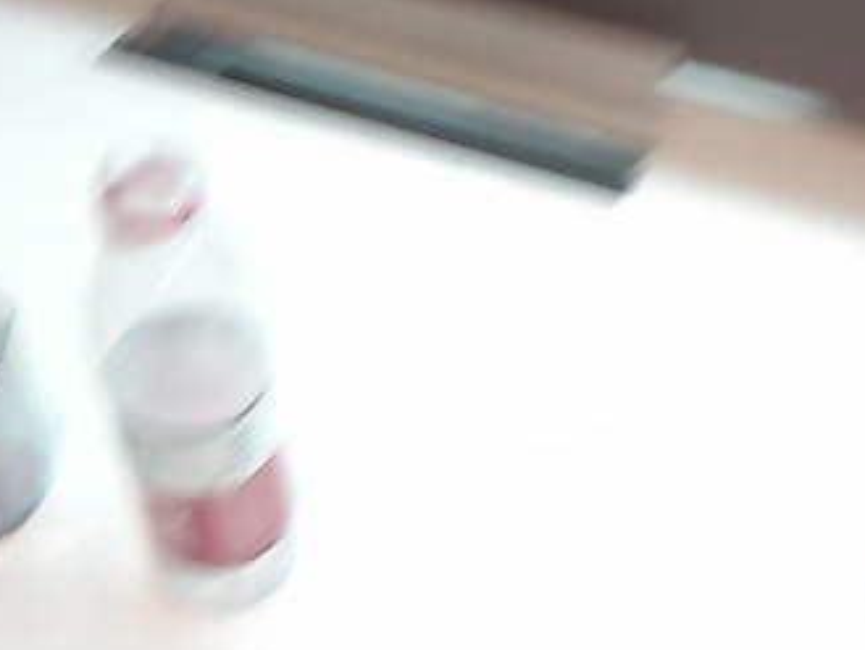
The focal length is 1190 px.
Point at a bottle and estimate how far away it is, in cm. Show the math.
Position in the image: (180, 338)
Edges: (112, 398), (268, 359)
Size in the image = √((268 - 112)² + (398 - 359)²) = 161 px
Real size ≈ 5.5 cm
Depth = focal length × real size / size in the image = 1190 × 5.5 / 161 = 40.7 cm
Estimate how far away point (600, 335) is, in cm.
66.5
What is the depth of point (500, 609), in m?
0.532
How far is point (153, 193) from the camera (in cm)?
39.1
